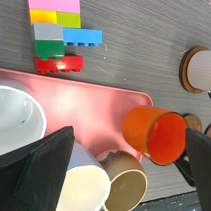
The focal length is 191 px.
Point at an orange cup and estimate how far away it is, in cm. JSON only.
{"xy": [156, 134], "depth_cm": 36.5}
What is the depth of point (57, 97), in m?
0.306
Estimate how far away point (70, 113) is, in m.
0.323
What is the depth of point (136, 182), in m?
0.334
